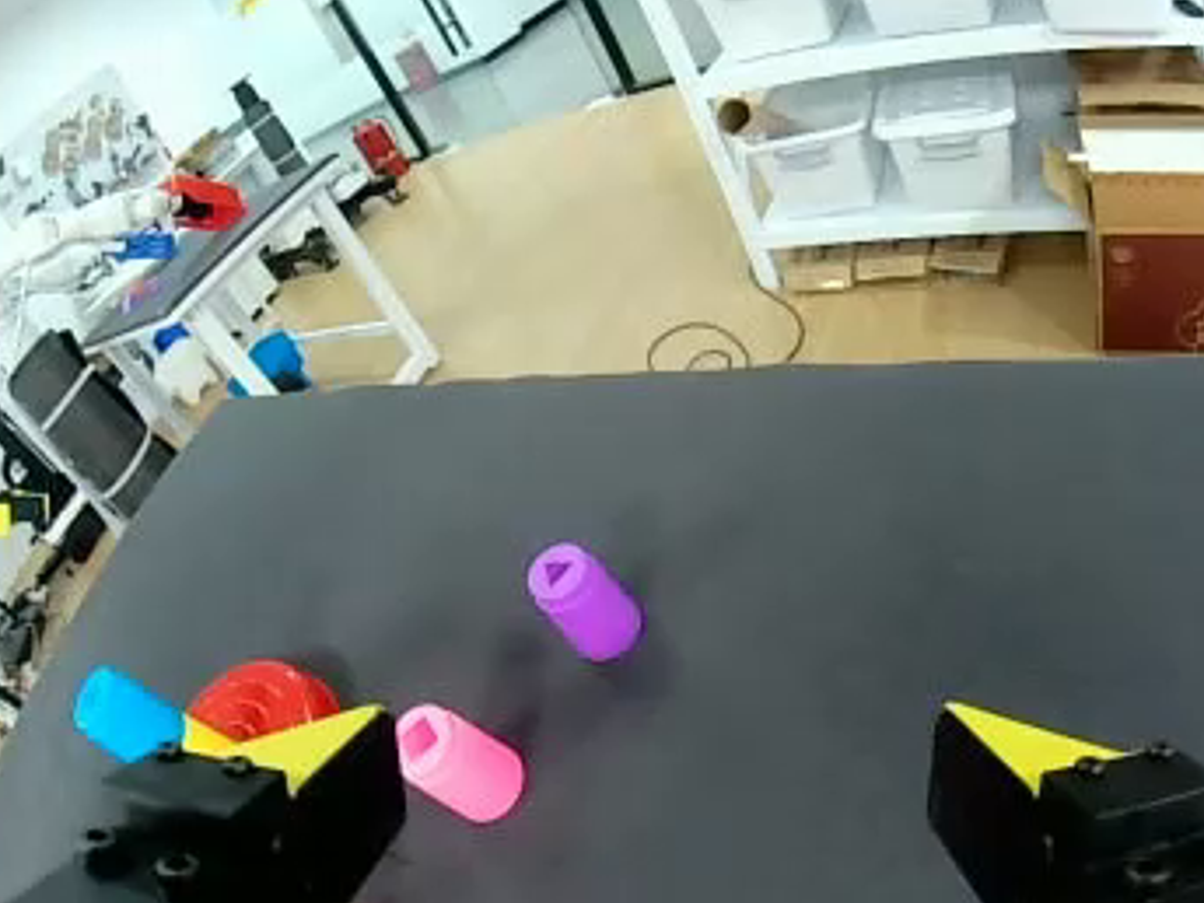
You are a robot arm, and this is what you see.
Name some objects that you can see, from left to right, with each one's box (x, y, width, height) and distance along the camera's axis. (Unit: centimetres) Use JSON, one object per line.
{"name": "blue cylinder", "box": [74, 665, 112, 98], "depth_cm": 28.1}
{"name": "red round object", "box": [189, 662, 151, 80], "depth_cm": 38.4}
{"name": "pink cylinder", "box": [396, 704, 129, 118], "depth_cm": 27.6}
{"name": "purple cylinder", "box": [528, 542, 116, 120], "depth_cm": 31.7}
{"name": "white plastic bin", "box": [742, 77, 140, 143], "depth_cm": 156.8}
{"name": "white metal shelf", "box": [760, 140, 328, 108], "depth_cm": 145.3}
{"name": "cardboard box", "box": [777, 245, 77, 49], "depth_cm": 180.0}
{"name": "cardboard box", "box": [854, 238, 77, 46], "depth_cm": 167.6}
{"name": "white plastic bin", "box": [872, 70, 143, 140], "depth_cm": 142.8}
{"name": "cardboard box", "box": [928, 234, 80, 46], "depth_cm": 159.3}

